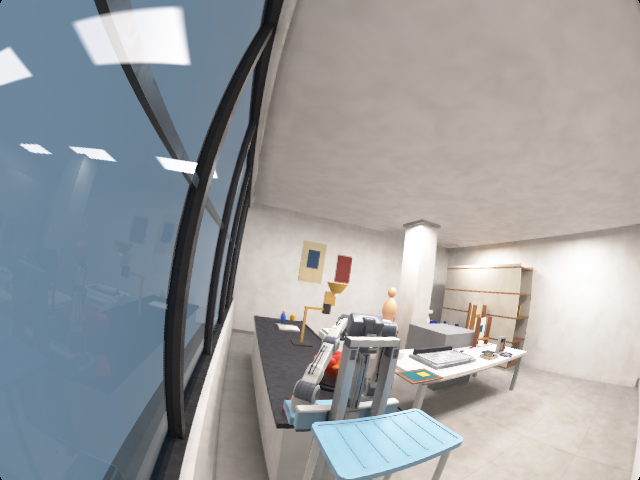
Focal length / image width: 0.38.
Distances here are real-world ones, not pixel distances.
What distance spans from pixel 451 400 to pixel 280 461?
3000 millimetres

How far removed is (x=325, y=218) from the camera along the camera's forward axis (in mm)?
6190

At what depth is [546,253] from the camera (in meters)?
3.951

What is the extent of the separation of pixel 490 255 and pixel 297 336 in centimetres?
589.8

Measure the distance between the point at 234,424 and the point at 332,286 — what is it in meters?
1.996

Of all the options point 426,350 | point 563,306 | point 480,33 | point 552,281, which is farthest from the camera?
point 552,281

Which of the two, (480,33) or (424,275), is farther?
(424,275)

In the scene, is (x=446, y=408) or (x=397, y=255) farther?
(x=397, y=255)

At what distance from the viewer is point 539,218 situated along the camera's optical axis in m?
3.180

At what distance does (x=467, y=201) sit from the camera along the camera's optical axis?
3.412 meters

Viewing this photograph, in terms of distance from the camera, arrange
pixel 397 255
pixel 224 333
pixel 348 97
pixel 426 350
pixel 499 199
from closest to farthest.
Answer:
1. pixel 348 97
2. pixel 224 333
3. pixel 426 350
4. pixel 499 199
5. pixel 397 255

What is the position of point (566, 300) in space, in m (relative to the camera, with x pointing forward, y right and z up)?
(3.184, 5.481, -1.345)

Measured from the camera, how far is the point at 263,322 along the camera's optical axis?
360.5 cm

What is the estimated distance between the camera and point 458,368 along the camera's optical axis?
7.622 feet

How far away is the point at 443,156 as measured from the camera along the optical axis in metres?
2.373

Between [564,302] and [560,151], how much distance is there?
4.148 metres

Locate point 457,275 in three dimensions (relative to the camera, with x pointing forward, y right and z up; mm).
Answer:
(5894, 3833, -990)

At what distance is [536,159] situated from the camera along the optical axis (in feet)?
5.834

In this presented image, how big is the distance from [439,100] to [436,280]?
22.076 ft

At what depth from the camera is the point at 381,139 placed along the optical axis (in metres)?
2.348

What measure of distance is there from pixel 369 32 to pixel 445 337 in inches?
156.17

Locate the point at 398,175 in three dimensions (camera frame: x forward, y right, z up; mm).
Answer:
(3109, 1082, 889)
